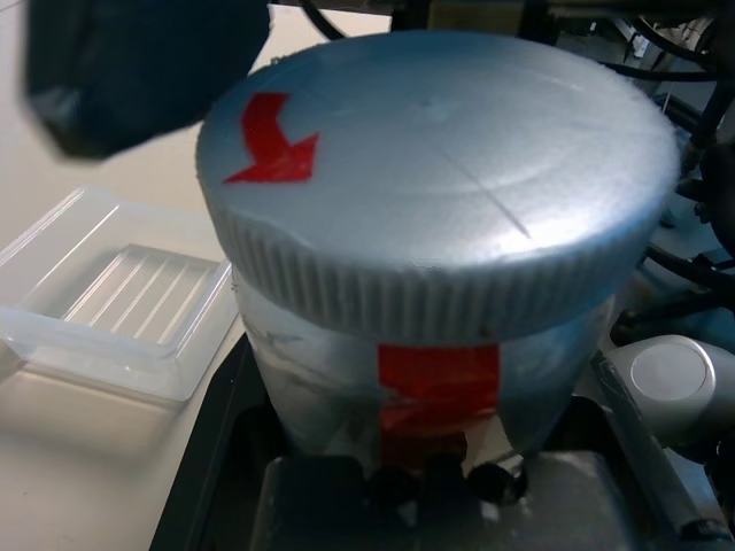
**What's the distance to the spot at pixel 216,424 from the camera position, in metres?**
0.076 metres from the camera.

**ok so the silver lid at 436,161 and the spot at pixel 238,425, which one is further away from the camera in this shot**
That's the spot at pixel 238,425.

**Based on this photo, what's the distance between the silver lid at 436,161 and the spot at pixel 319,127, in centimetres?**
~1.7 centimetres

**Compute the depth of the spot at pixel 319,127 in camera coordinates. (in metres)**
Close to 0.060 metres.

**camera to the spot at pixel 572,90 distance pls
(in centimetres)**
The camera is 6.4 centimetres from the spot at pixel 572,90.

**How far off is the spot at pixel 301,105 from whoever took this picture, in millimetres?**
The camera is 64 millimetres from the spot at pixel 301,105.

